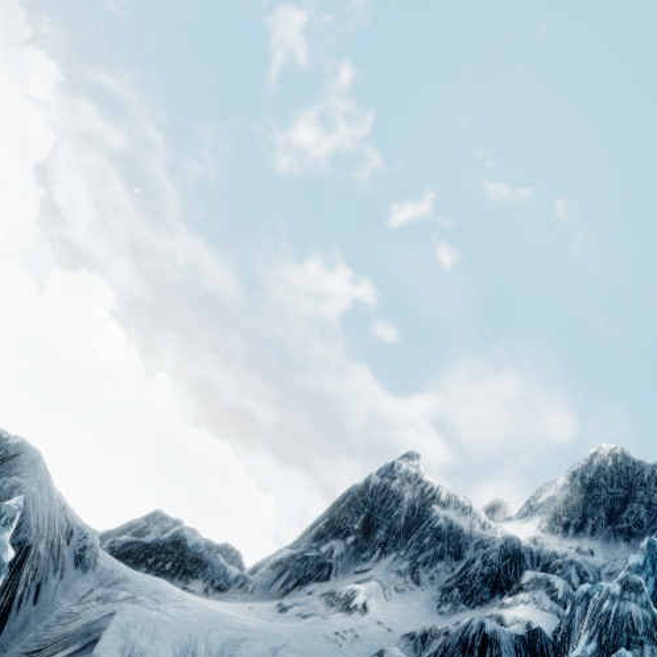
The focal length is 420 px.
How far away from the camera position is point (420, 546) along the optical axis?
21.1 metres

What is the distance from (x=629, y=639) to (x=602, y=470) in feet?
79.5

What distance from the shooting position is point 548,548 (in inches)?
876

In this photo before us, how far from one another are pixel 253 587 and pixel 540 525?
17.0m

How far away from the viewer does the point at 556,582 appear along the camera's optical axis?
16.0 meters

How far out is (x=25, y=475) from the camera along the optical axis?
29.0ft

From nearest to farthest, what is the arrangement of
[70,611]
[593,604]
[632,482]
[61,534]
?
[70,611]
[61,534]
[593,604]
[632,482]

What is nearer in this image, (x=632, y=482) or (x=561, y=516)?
(x=561, y=516)

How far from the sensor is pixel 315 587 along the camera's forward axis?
1846 cm

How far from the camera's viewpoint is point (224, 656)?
10.2 metres

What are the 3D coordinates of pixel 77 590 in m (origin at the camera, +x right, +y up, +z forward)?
(-5.35, -5.65, 9.87)

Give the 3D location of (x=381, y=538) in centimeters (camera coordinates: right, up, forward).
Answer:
(284, -1058, 2168)

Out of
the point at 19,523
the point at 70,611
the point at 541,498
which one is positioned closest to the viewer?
the point at 19,523

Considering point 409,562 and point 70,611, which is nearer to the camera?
point 70,611

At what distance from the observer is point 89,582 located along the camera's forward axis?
34.7 feet

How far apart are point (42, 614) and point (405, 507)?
18.3 metres

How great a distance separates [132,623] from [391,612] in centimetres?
1122

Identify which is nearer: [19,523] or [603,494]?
[19,523]

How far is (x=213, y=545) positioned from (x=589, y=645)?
39.6 metres

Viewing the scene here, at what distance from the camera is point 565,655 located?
39.8 ft

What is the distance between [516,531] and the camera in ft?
81.6

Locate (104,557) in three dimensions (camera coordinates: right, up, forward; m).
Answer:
(-6.08, -6.32, 12.51)

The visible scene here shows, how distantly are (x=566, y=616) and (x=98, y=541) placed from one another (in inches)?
546
